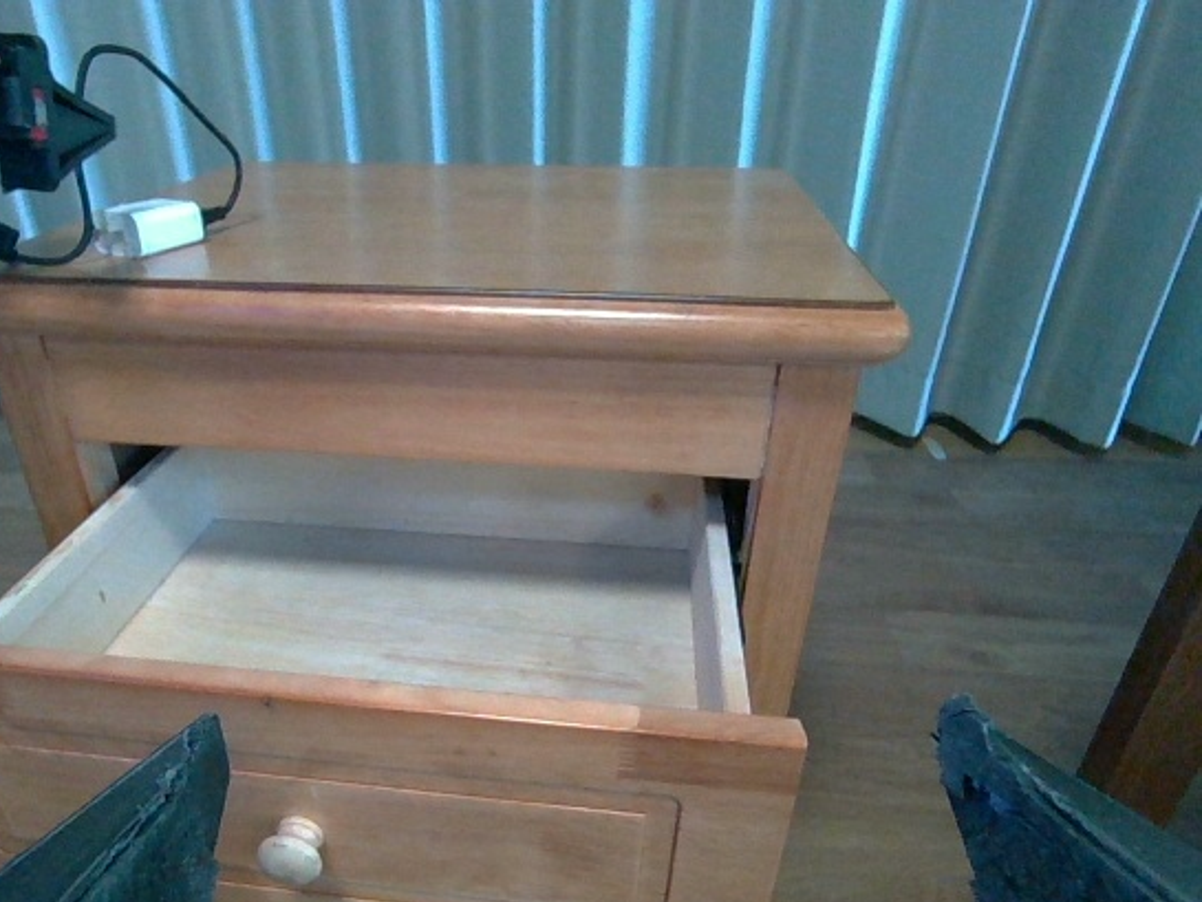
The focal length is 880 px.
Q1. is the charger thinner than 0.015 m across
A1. No.

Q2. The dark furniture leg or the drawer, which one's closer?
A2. The drawer.

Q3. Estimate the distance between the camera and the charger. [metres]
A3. 0.473 m.

